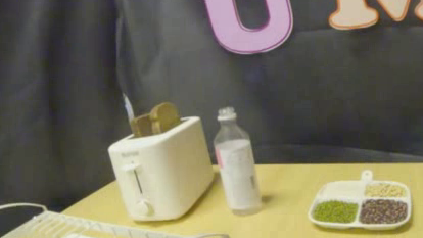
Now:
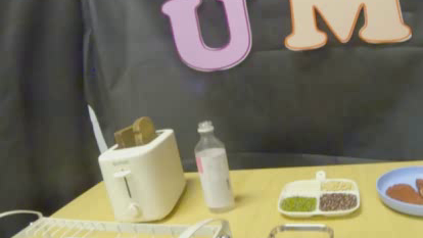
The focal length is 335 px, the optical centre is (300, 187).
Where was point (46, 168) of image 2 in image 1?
[72, 159]
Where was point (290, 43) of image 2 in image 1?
[336, 21]
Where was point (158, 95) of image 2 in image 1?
[194, 80]
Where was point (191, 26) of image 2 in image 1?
[227, 5]
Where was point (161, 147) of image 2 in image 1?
[179, 137]
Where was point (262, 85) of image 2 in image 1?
[306, 69]
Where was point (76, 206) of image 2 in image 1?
[90, 201]
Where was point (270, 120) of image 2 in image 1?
[315, 109]
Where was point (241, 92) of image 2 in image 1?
[284, 77]
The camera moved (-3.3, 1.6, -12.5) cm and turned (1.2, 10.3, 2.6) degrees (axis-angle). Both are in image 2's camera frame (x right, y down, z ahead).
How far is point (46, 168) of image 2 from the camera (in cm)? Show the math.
In image 1: (72, 159)
Lens distortion: too large to triangulate
Estimated depth: about 85.8 cm
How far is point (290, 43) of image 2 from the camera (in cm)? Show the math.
In image 1: (336, 21)
Lens distortion: too large to triangulate
Estimated depth: about 84.2 cm
